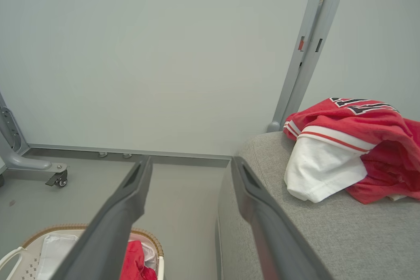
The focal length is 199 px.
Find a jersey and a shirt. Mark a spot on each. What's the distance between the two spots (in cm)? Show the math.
Jersey: pixel (362, 137), depth ≈ 22.0 cm
Shirt: pixel (134, 266), depth ≈ 35.8 cm
Offset in the image plane ≈ 37.4 cm
Depth offset = 35.8 - 22.0 = 13.8 cm
Total distance = √(offset in the image plane² + depth offset²) = √(37.4² + 13.8²) = 39.9 cm
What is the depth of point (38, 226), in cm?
58.9
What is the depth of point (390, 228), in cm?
21.2
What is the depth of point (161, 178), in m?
0.769
